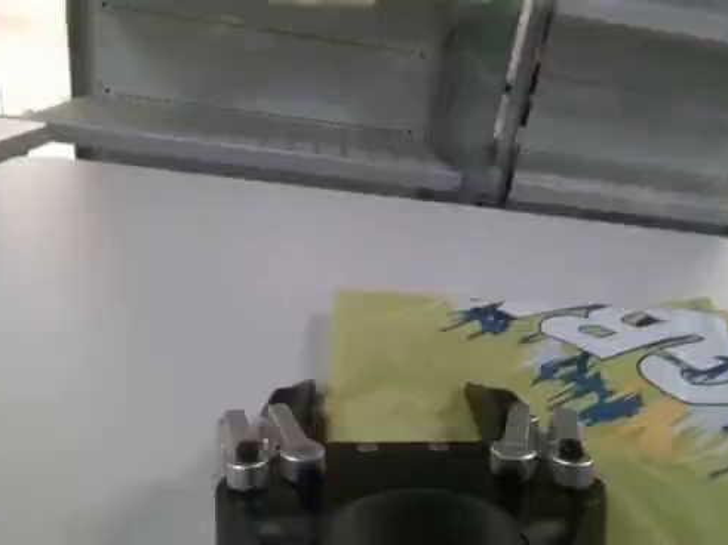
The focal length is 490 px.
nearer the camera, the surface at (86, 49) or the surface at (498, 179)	The surface at (498, 179)
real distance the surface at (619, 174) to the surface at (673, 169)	11.8 inches
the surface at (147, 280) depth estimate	12.1 inches
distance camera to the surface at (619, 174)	50.6 inches
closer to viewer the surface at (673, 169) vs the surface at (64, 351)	The surface at (64, 351)
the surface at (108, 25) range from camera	46.7 inches
